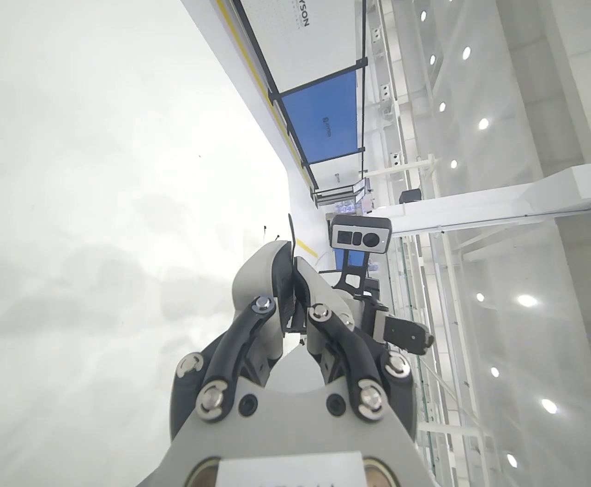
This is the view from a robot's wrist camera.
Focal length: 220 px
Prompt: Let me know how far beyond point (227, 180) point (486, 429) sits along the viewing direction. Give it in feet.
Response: 9.5

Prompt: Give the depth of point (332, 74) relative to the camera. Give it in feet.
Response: 6.7

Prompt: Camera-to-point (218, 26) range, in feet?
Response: 4.8

